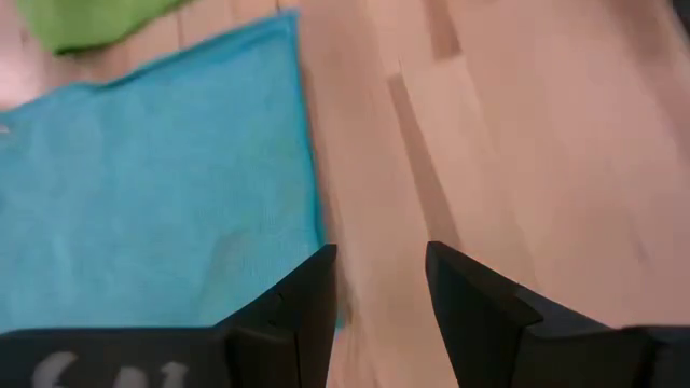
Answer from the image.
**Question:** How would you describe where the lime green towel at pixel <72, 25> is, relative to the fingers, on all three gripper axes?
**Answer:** left: 22.0 centimetres, up: 8.9 centimetres, forward: 19.3 centimetres

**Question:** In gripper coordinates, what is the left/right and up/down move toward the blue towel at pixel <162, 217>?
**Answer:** left: 12.5 centimetres, down: 3.0 centimetres

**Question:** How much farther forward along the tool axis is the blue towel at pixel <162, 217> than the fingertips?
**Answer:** approximately 10.1 centimetres

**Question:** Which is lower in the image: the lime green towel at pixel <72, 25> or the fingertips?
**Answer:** the fingertips

